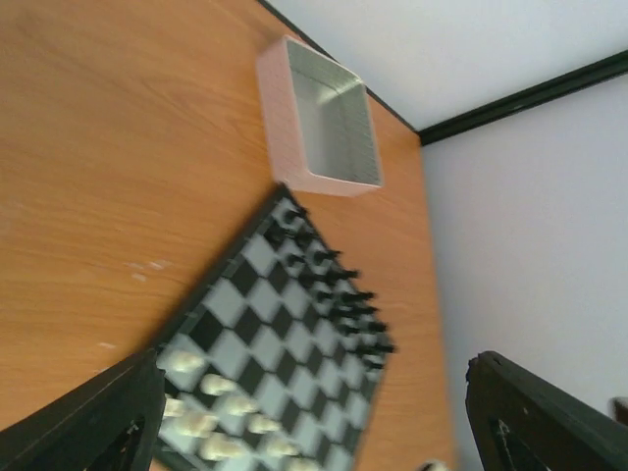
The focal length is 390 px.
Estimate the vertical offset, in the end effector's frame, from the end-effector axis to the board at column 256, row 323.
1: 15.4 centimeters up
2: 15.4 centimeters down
2
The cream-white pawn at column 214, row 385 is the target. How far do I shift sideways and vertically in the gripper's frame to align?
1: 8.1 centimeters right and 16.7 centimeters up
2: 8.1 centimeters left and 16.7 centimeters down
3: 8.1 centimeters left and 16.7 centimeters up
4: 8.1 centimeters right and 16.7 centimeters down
2
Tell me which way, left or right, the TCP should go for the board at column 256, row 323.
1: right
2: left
2
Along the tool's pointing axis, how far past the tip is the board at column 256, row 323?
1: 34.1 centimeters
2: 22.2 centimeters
2
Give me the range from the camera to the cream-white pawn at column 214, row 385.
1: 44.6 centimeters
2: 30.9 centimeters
2
